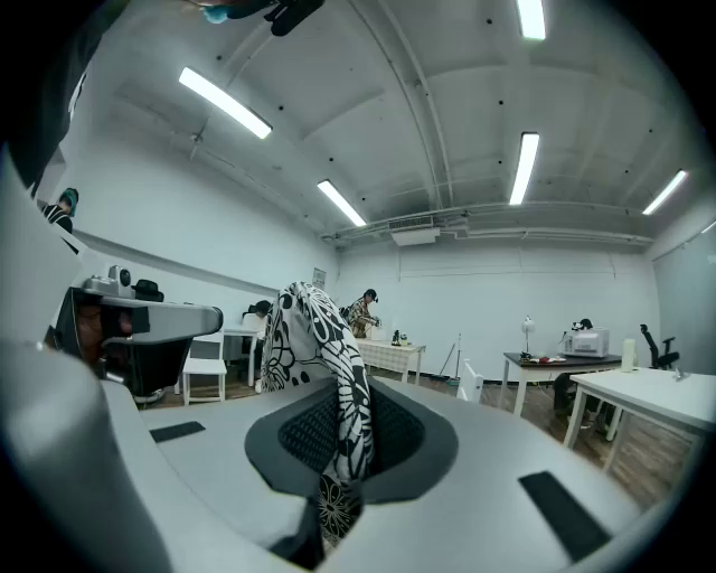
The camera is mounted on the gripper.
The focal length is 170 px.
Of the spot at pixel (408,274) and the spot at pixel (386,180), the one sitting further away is the spot at pixel (408,274).
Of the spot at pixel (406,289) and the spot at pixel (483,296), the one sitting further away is the spot at pixel (406,289).
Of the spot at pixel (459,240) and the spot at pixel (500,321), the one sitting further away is the spot at pixel (459,240).
